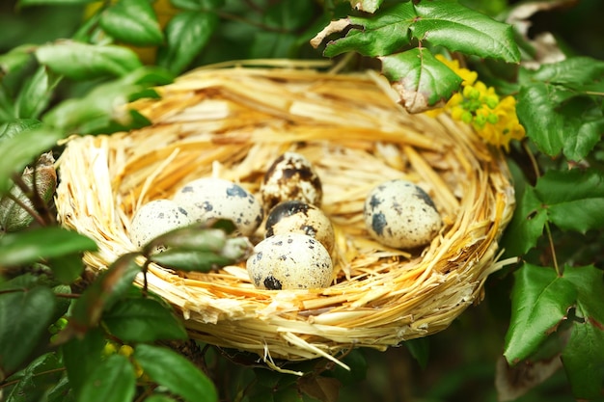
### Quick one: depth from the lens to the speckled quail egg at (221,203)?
38.8 cm

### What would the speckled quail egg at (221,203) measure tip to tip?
3.4 cm

